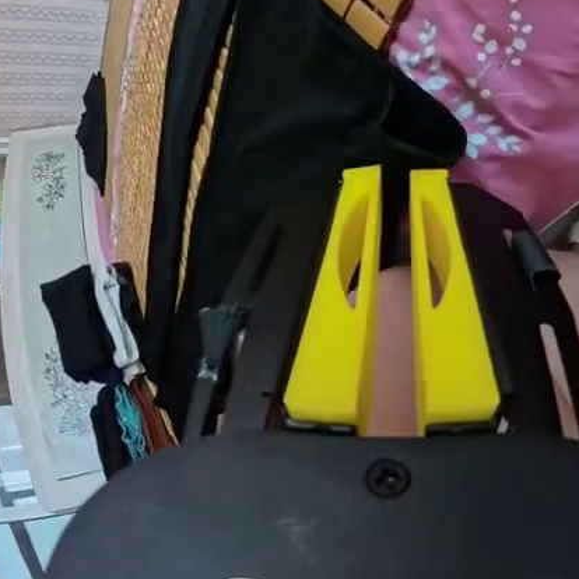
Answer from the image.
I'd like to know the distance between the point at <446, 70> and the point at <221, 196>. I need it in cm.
27.2 centimeters

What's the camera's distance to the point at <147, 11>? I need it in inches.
27.3 inches

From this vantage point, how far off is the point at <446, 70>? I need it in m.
0.144 meters

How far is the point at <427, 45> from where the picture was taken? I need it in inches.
5.7 inches

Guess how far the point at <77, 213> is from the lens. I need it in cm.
188.4 centimeters

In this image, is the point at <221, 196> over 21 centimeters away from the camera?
yep

